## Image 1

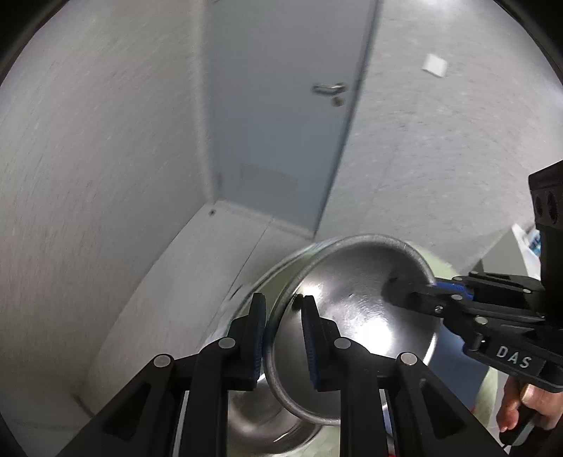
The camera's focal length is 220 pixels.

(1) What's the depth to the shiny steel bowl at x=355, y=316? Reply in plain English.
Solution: About 142 mm.
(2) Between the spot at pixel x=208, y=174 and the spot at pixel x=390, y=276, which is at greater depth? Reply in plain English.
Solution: the spot at pixel x=208, y=174
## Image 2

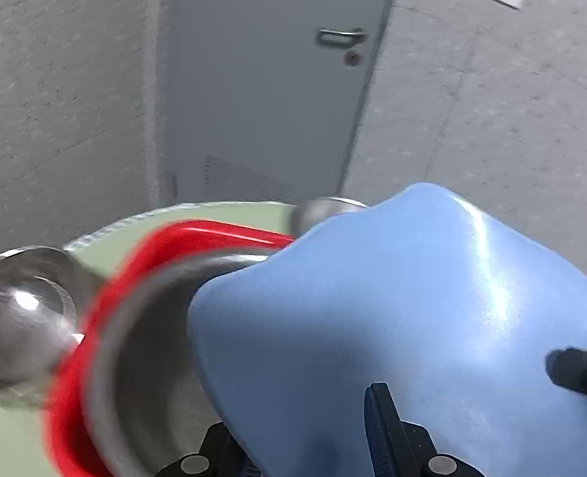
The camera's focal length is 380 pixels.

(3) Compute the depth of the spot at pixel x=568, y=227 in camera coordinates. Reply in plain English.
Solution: Estimated at 756 mm.
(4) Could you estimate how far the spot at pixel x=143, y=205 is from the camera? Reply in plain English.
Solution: I'd say 1667 mm.
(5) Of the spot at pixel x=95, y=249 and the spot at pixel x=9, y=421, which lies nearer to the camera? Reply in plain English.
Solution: The spot at pixel x=9, y=421, I think.
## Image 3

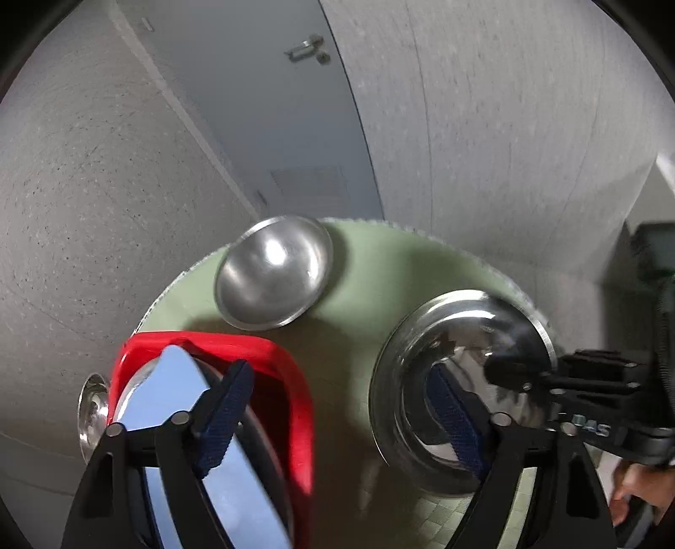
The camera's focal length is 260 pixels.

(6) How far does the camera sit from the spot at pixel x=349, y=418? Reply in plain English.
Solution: 223 mm.
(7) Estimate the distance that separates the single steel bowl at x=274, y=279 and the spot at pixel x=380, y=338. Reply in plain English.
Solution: Around 158 mm.
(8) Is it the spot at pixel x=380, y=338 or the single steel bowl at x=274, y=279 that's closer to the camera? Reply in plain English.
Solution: the spot at pixel x=380, y=338
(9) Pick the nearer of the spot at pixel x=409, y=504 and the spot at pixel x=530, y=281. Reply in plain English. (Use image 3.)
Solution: The spot at pixel x=409, y=504 is in front.
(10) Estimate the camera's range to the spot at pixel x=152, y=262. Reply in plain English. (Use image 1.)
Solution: Somewhere near 1260 mm.
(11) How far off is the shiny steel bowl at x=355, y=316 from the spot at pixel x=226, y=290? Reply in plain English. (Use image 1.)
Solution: Roughly 1202 mm.
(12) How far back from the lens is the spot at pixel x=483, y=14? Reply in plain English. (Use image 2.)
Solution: The spot at pixel x=483, y=14 sits about 619 mm away.
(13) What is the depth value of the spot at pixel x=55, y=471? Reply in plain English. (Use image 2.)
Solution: It's about 213 mm away.
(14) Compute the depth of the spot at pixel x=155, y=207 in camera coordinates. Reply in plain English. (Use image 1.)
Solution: 1118 mm, roughly.
